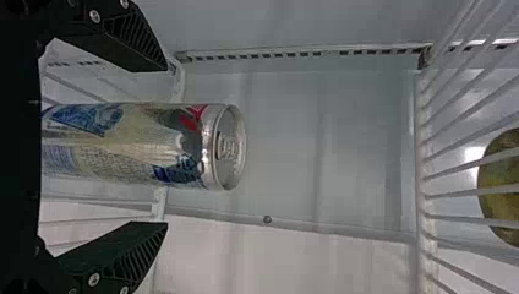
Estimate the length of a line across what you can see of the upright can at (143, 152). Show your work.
Physical size ≈ 4.9 cm
Edges: (143, 183), (144, 102)
Size in pixels = √((144 − 143)² + (183 − 102)²) = 81 px
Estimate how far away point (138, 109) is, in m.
0.158
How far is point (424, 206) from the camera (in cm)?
23.6
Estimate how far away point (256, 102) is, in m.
0.331
